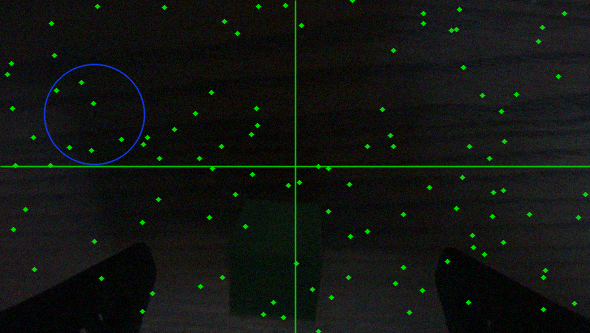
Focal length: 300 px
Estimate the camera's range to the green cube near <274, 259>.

79 millimeters

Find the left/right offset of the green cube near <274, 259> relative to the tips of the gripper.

left by 5 millimeters

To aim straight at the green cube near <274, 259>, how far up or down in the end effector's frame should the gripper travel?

up by 16 millimeters

